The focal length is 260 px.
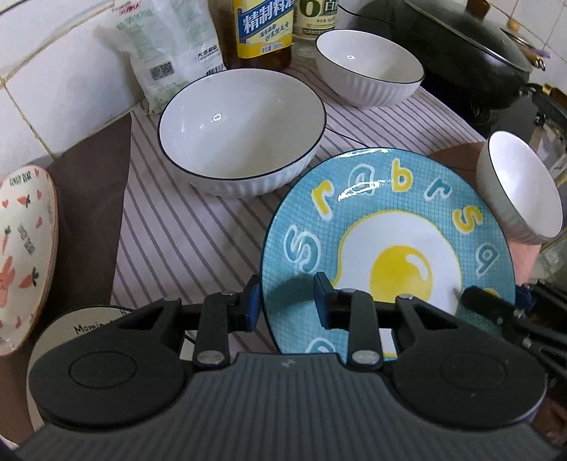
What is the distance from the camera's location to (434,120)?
0.261m

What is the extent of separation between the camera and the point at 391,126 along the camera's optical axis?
0.820 ft

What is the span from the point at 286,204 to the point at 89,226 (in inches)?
7.00

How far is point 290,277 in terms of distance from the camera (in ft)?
0.500

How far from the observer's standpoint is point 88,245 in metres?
0.179

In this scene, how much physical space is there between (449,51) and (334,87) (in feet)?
0.607

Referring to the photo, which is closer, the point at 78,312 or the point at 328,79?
the point at 78,312

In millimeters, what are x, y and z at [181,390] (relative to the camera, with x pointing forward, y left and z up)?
(47, 23, -38)

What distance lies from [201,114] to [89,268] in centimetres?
15.7

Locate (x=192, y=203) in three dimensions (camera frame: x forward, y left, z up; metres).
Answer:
(0.200, 0.074, 0.013)

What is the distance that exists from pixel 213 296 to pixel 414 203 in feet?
0.561

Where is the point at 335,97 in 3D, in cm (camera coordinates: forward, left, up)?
(26.6, -5.5, 13.5)

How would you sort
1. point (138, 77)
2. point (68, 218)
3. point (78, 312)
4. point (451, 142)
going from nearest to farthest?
1. point (78, 312)
2. point (68, 218)
3. point (138, 77)
4. point (451, 142)

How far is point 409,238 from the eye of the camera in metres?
0.186

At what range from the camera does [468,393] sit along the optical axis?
39 mm

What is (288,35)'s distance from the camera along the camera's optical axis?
25.1 centimetres

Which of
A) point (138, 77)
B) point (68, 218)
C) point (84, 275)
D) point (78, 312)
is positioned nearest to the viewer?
point (78, 312)

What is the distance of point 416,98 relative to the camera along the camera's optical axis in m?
0.279

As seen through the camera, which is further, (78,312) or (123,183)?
(123,183)

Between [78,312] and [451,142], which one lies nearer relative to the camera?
[78,312]

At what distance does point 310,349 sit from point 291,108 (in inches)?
6.90

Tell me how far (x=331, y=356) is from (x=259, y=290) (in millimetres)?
70

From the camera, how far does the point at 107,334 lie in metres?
0.061
